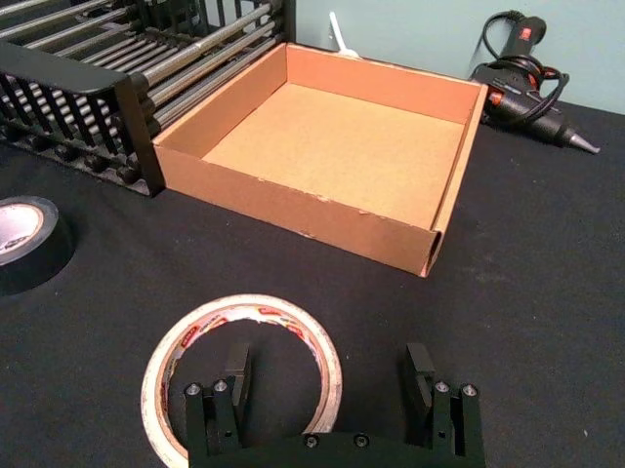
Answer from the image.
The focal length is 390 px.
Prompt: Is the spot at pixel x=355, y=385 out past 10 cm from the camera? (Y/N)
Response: Y

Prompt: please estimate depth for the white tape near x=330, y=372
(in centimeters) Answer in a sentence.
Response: The depth is 18.3 cm.

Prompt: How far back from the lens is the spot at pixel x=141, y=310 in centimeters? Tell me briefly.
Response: About 21.6 cm from the camera.

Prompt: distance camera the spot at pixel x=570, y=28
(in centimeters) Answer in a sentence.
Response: That's 36.4 cm.

